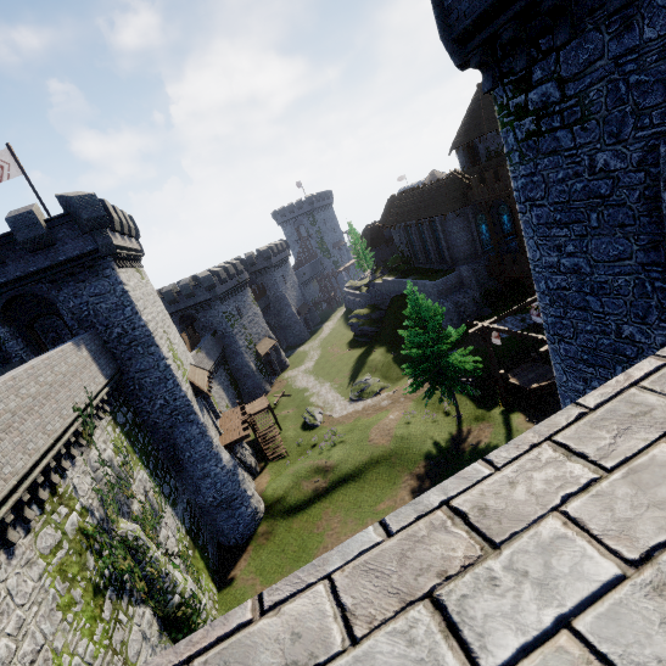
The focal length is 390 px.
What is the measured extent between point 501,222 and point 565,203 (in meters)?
38.0

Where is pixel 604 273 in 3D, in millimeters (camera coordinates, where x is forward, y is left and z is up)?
(8212, -5836, 1269)

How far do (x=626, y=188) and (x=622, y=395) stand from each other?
26.0ft

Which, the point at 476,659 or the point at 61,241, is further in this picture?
the point at 61,241

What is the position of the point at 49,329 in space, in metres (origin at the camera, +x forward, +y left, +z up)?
(29.17, 20.64, 0.21)

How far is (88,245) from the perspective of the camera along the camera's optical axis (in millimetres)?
21687

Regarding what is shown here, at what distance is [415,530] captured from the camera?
3.43ft

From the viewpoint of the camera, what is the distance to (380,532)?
3.56 feet

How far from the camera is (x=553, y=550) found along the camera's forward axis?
2.77ft

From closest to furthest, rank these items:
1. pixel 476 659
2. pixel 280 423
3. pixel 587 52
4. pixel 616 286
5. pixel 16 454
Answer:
pixel 476 659
pixel 587 52
pixel 616 286
pixel 16 454
pixel 280 423

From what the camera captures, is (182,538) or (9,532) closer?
(9,532)

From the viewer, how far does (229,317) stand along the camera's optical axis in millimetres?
49948

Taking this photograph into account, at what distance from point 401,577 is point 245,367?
5063 cm

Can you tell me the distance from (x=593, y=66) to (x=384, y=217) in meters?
57.2

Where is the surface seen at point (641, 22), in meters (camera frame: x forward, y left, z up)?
(5.95, -4.70, 4.72)

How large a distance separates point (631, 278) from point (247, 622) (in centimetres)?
936

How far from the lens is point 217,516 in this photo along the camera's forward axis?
25762 millimetres

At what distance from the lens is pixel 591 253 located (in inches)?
328

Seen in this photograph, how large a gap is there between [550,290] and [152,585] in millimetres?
18088

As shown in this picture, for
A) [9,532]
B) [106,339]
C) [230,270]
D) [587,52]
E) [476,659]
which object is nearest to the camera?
[476,659]

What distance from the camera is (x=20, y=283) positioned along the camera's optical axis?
833 inches

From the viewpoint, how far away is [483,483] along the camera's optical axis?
110cm

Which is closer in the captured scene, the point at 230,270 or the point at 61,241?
the point at 61,241
